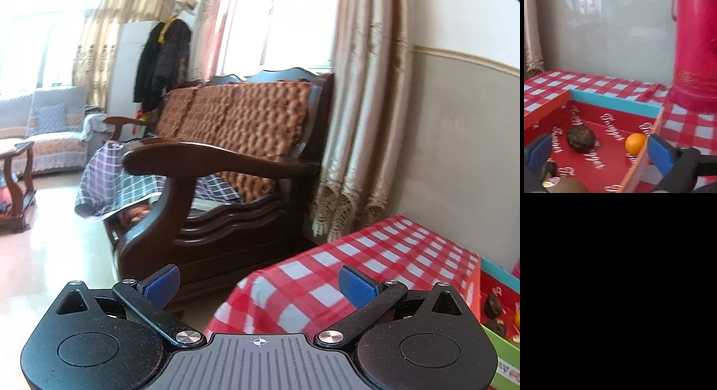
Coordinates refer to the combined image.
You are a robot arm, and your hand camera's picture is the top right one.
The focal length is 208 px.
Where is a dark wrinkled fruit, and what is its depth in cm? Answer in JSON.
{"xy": [581, 137], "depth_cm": 28.4}
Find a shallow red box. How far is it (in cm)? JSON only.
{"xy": [538, 119], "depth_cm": 29.9}
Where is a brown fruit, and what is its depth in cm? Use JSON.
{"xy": [567, 187], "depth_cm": 17.9}
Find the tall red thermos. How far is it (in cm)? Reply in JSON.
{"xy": [705, 24], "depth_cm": 31.9}
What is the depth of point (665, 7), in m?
0.483
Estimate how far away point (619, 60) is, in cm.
59.8
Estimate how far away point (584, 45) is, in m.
0.643
